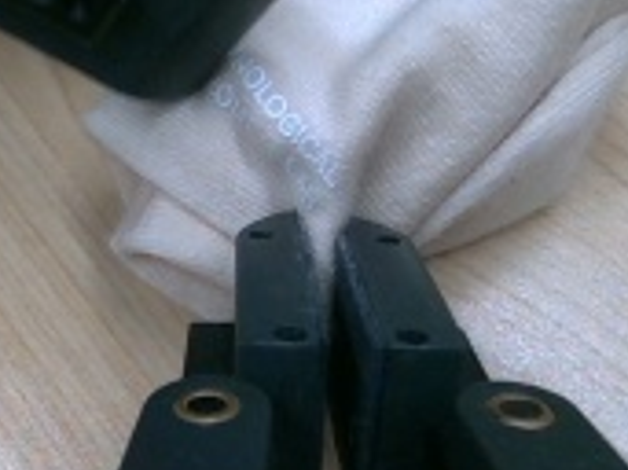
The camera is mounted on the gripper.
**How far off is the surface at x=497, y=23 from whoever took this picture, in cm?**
Depth: 8.8 cm.

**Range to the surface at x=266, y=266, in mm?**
Looks like 81 mm.

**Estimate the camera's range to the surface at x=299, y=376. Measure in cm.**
Approximately 6.9 cm.

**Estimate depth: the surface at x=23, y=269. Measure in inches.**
Roughly 4.7 in from the viewpoint.

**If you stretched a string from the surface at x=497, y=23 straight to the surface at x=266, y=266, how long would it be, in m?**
My estimate is 0.036 m.

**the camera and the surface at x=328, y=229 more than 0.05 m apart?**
yes

